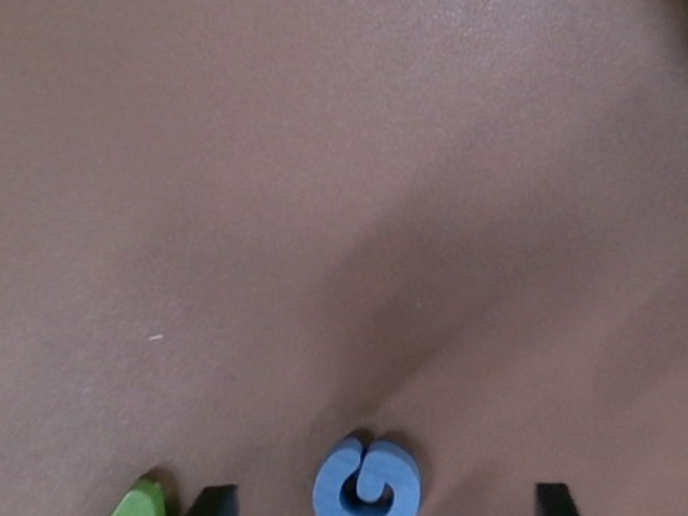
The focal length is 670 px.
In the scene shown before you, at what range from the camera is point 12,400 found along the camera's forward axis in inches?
8.16

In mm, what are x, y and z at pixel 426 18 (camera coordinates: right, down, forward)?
(22, -64, 177)

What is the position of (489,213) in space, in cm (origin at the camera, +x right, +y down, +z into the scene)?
(4.1, -1.3, 18.3)

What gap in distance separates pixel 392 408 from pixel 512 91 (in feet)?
0.319

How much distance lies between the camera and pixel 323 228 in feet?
0.621

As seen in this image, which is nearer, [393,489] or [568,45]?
[568,45]

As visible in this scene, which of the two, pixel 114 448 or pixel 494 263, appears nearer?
pixel 494 263

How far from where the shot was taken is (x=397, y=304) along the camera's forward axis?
19.0 centimetres

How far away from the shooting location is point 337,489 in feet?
0.643

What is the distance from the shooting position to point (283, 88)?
18.4cm

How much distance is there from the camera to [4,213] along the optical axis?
198 millimetres

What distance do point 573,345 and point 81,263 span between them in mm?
143

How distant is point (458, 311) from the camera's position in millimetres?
189

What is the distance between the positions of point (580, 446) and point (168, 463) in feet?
0.407

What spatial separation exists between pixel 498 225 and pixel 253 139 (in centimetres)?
7.2

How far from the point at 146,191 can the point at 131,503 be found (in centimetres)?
9.1

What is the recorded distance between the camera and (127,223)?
0.639 feet

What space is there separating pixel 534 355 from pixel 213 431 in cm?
9.8

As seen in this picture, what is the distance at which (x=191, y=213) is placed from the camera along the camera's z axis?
0.632 ft

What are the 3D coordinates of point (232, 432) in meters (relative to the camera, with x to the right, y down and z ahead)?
(-0.033, 0.052, 0.202)

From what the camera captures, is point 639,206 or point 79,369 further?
point 79,369
